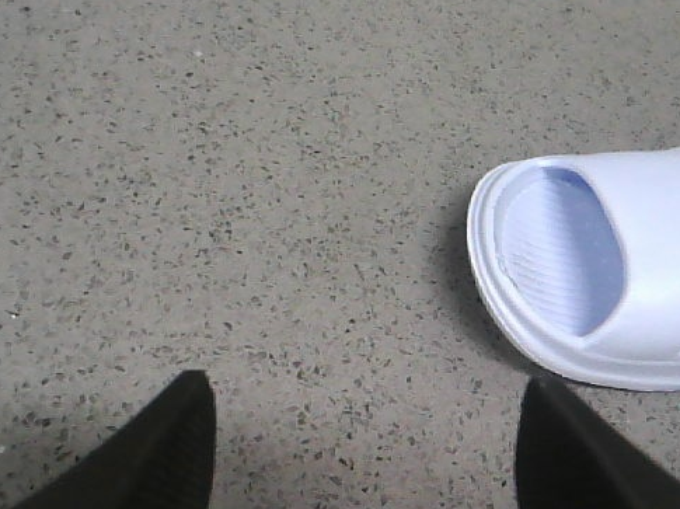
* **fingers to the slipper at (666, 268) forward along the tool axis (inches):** 4
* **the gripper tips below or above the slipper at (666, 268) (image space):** below
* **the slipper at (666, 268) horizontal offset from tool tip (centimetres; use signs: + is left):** -10
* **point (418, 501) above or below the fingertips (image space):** below
